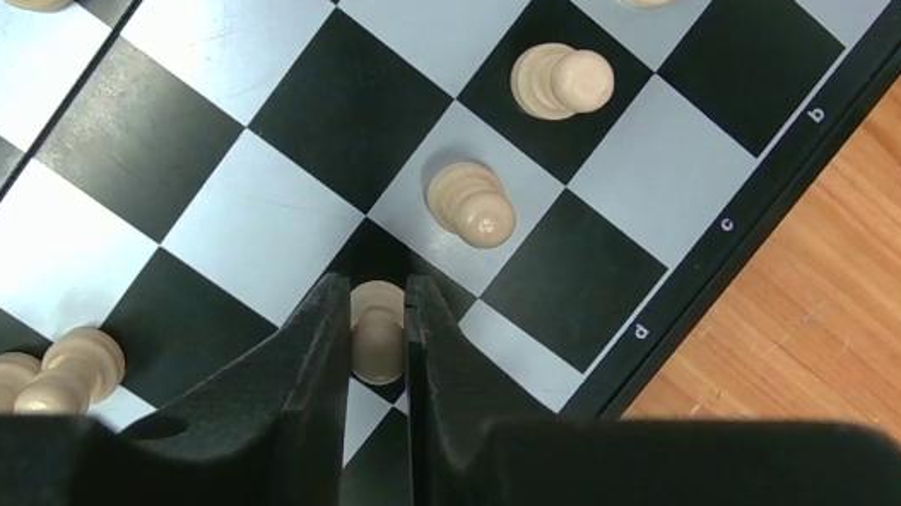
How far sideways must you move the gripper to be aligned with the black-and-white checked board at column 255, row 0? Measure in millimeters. left by 26
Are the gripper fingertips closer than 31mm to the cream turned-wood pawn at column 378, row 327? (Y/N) Y
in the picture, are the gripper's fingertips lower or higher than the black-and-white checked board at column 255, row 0 lower
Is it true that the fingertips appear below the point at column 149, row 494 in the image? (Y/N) N
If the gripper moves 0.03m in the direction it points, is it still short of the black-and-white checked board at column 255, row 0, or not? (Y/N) Y
